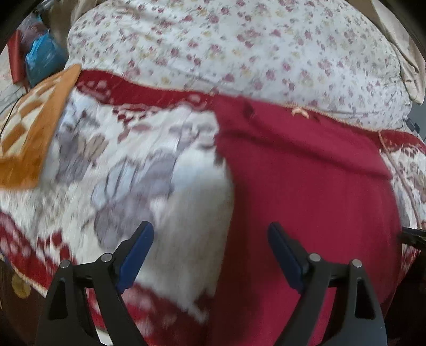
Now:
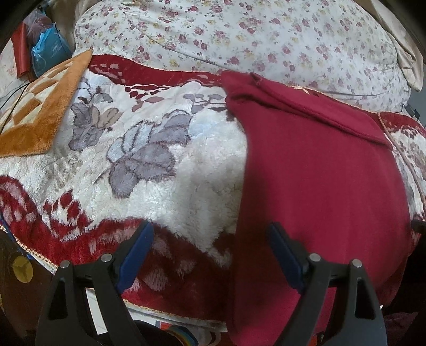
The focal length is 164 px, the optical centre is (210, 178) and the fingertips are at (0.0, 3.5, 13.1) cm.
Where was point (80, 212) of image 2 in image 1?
[71, 256]
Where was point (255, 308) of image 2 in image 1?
out of view
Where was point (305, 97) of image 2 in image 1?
[302, 126]
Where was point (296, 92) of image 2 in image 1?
[292, 120]
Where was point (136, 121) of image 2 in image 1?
[120, 158]
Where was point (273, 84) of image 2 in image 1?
[268, 111]
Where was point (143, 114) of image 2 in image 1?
[128, 149]
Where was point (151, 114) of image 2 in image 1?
[137, 148]
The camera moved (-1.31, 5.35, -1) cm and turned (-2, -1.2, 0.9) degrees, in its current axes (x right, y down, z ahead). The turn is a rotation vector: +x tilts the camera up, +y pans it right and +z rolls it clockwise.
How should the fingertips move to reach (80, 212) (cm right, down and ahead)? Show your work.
Same point in image 1: (71, 256)
Lens distortion: too large to triangulate
Estimated depth ≈ 14.5 cm
Right of the camera ≈ -15.3 cm
Down from the camera ≈ 4.1 cm
From the fingertips = (right, down, depth) - fingertips = (-15.3, 4.1, 14.5) - (0.0, 3.5, 13.1) = (-15.3, 0.6, 1.4) cm
If I closed now, would that point be between the fingertips? no
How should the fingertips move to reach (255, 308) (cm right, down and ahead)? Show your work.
Same point in image 1: out of view, so can't triangulate
Estimated depth ≈ 9.3 cm
Right of the camera ≈ 3.5 cm
Down from the camera ≈ 10.0 cm
From the fingertips = (right, down, depth) - fingertips = (3.5, 10.0, 9.3) - (0.0, 3.5, 13.1) = (3.5, 6.5, -3.8) cm
If I closed now, would that point be between the fingertips? no
